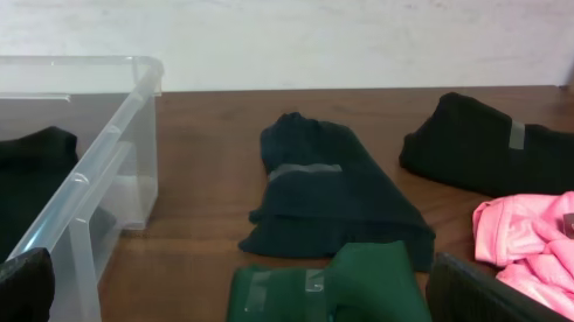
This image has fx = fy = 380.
Distance from the jaw tips to the cloth @ (468, 151) along the approach axis? Reply in plain English.
Answer: Roughly 28.1cm.
hmm, the cloth @ (468, 151)... left of my hand or right? Reply in plain English.
Answer: Right, that's it.
